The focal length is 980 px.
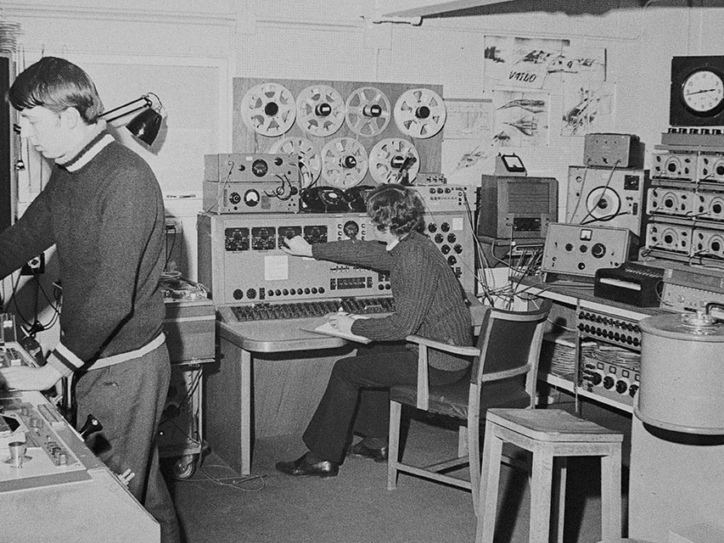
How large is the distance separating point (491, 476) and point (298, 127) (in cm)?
265

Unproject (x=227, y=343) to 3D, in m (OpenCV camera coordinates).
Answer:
(-0.66, 0.35, 4.74)

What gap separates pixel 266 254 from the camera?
196 inches

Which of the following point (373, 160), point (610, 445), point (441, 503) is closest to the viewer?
point (610, 445)

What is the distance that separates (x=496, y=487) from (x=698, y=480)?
25.0 inches

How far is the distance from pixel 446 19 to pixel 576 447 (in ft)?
10.8

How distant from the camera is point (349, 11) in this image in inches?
213

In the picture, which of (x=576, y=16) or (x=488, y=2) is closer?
(x=488, y=2)

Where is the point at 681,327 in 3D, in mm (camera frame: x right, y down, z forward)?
(962, 170, 2997)

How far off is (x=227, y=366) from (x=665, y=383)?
7.83ft

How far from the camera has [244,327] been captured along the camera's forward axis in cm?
463

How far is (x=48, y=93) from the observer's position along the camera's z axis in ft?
8.20

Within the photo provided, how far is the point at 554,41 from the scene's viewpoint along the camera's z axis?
6.06 metres

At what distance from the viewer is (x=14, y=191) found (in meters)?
4.18

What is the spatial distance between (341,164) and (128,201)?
2944 mm

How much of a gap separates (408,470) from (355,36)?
2430 millimetres

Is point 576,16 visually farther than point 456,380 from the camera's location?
Yes

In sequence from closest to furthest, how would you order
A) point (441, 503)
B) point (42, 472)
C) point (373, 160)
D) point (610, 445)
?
1. point (42, 472)
2. point (610, 445)
3. point (441, 503)
4. point (373, 160)

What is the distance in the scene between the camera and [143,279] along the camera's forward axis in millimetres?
2729

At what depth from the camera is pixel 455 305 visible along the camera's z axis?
4.44 meters

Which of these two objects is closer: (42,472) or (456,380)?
(42,472)

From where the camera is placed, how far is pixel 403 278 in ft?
14.5

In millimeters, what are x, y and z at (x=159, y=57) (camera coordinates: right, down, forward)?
(-1029, -1092, 4922)
